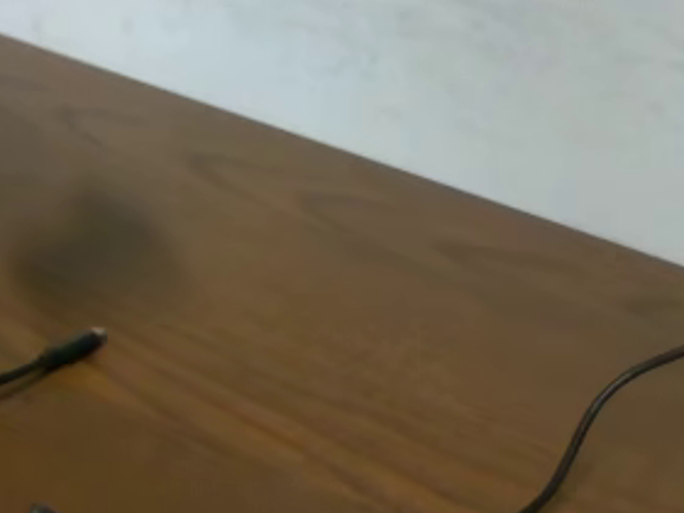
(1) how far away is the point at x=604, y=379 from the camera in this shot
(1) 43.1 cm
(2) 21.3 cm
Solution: (1) 43.1 cm
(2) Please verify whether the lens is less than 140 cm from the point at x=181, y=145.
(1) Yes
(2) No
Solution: (1) Yes
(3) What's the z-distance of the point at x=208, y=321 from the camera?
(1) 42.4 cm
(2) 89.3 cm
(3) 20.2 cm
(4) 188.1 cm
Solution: (1) 42.4 cm
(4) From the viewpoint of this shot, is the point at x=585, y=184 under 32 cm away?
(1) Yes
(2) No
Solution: (2) No
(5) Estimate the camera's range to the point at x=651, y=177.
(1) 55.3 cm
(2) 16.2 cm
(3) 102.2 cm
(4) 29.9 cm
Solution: (1) 55.3 cm
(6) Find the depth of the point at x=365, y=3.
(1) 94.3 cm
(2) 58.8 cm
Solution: (2) 58.8 cm
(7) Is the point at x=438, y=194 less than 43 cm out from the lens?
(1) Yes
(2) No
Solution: (2) No
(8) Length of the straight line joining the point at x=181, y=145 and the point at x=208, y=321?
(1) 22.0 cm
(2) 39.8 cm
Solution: (1) 22.0 cm
